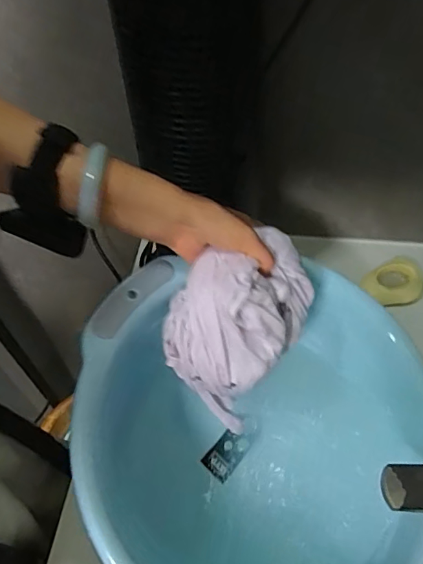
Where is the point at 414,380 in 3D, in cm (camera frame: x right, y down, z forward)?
(23.1, 11.5, 51.2)

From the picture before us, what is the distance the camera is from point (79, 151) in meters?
0.388

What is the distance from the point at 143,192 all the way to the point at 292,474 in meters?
0.339

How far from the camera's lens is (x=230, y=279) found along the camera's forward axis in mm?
399

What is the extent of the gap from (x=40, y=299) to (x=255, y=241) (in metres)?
0.694

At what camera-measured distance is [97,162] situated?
0.396 m

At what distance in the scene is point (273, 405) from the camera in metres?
0.542

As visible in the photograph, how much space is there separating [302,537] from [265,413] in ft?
0.446

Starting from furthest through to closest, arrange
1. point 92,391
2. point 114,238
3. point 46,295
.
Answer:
point 46,295, point 114,238, point 92,391

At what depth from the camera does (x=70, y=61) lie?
0.580 metres

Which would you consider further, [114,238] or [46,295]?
[46,295]

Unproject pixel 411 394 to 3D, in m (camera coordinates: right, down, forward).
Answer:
(0.226, 0.129, 0.508)

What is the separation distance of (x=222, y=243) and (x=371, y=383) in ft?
0.841

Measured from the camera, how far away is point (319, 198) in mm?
690

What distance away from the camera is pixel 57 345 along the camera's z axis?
109.4 centimetres

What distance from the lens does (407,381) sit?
51.4cm

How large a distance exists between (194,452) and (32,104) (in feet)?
1.572

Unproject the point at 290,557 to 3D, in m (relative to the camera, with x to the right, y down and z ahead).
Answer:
(0.081, 0.282, 0.450)

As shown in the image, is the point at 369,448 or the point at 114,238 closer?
the point at 369,448

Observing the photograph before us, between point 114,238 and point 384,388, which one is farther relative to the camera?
point 114,238

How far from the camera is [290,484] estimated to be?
1.634 ft

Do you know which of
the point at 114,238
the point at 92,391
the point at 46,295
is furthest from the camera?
the point at 46,295

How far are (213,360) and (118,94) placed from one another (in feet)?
1.192
